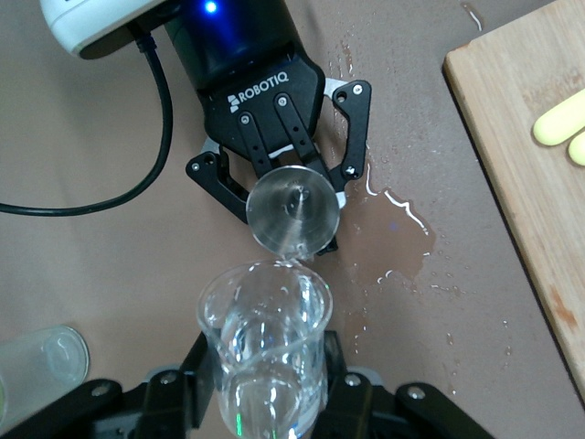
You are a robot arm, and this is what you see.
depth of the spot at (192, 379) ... 12.2 cm.
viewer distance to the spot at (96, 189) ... 36.3 cm.
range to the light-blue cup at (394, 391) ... Not in the image.
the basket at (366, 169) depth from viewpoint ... Basket not found.
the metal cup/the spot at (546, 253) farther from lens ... The spot at (546, 253).
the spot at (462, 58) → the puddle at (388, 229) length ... 13.7 cm.
